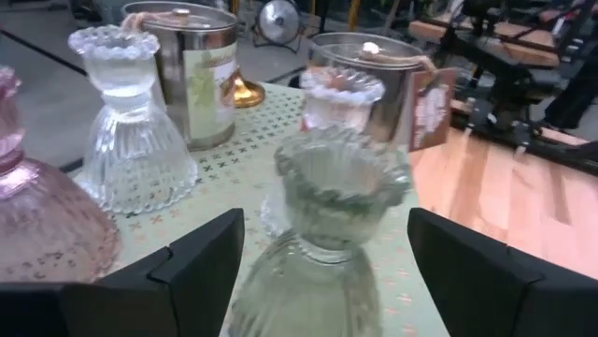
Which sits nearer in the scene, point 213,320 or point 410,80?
point 213,320

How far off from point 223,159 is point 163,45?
0.087m

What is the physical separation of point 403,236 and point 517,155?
24.08 inches

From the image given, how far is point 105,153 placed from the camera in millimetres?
171

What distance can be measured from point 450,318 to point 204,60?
19.4 cm

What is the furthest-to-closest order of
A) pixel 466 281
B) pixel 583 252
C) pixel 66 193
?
1. pixel 583 252
2. pixel 66 193
3. pixel 466 281

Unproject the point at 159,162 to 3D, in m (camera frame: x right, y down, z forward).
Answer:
(-0.087, -0.005, 0.184)

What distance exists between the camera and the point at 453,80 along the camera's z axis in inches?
7.41

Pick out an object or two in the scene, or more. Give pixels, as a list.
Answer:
- greenish glass holder (326, 233)

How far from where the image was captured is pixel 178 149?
196mm

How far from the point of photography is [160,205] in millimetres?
181

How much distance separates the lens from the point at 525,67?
61.1 centimetres

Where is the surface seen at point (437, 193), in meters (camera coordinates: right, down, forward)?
(0.224, 0.037, 0.496)

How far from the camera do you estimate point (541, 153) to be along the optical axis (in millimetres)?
652

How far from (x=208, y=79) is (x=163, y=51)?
0.032 meters

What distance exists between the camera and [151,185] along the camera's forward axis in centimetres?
18.0

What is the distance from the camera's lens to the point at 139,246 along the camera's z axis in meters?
0.155

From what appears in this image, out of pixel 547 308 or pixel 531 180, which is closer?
pixel 547 308
